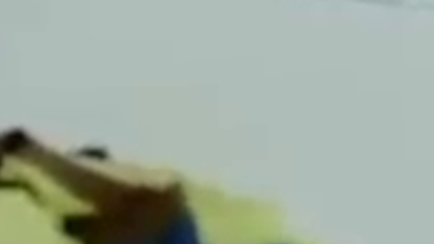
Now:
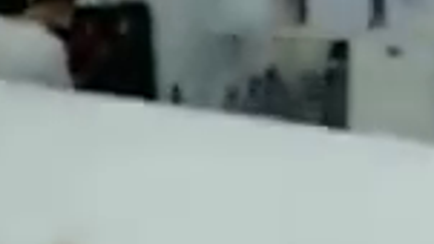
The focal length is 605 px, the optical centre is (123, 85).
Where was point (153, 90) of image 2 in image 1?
out of view
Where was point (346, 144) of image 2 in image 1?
out of view
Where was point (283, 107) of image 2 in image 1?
out of view
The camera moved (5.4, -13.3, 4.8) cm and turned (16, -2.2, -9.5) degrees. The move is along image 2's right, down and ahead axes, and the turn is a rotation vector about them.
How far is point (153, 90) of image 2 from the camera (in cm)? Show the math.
Match in image 1: out of view, so can't triangulate
Estimated depth ≈ 292.1 cm
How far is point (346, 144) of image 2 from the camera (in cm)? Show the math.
Match in image 1: out of view, so can't triangulate
Estimated depth ≈ 102.1 cm
